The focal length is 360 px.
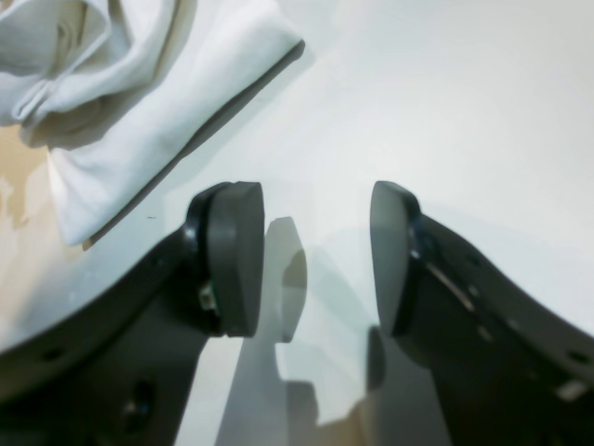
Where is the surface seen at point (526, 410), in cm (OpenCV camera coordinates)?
(3.4, 2.8, 5.0)

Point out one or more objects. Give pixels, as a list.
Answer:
- t-shirt [109,107]

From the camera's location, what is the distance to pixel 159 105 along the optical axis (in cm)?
17.1

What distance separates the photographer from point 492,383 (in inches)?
2.22

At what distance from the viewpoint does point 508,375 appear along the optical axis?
0.173 ft

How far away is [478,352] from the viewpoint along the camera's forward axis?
60 millimetres

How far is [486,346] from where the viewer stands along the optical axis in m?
0.058

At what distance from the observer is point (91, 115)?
0.622ft

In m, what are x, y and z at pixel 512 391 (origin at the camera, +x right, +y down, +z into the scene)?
(0.033, 0.026, 0.052)

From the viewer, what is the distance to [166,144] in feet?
0.576

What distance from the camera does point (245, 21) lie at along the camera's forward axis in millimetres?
156
